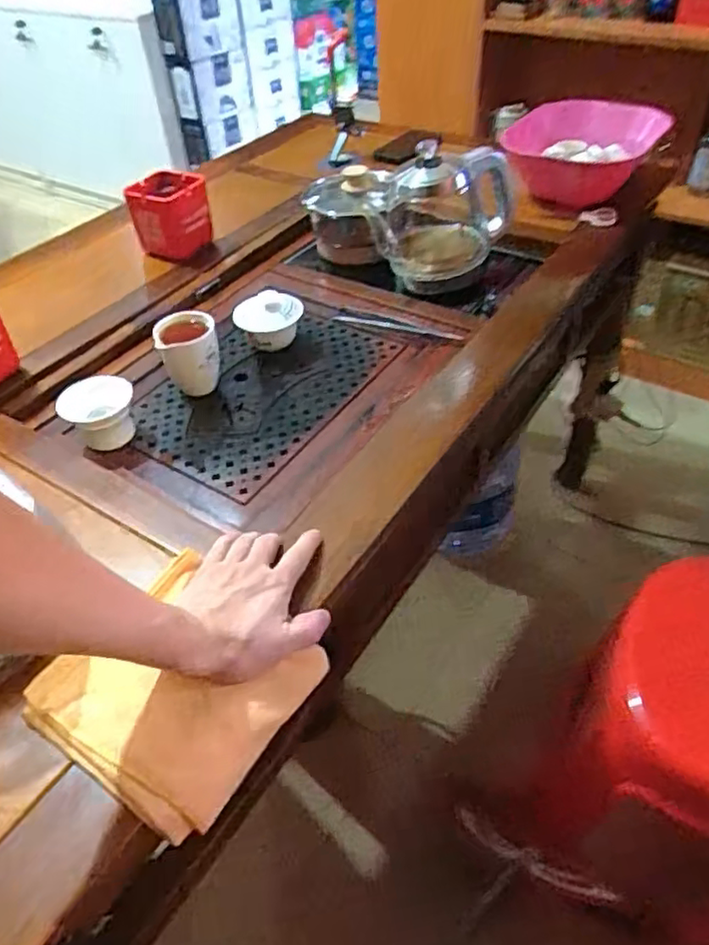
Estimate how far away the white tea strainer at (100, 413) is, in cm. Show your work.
Opposite edges: (55, 412), (131, 412)
Actual span ≈ 8.5 cm
Span in the image = 131 - 55 = 76 px
Focal length ≈ 660 px
Distance = focal length * actual span / span in the image = 660 * 8.5 / 76 = 73.8 cm
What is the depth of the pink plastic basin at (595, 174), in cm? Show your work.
Opposite edges: (501, 135), (667, 135)
Actual span ≈ 27.8 cm
Span in the image = 667 - 501 = 166 px
Distance = focal length * actual span / span in the image = 660 * 27.8 / 166 = 110.5 cm
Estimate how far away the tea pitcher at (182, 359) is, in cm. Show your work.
Opposite edges: (189, 310), (189, 397)
Actual span ≈ 10.4 cm
Span in the image = 397 - 310 = 87 px
Distance = focal length * actual span / span in the image = 660 * 10.4 / 87 = 78.9 cm
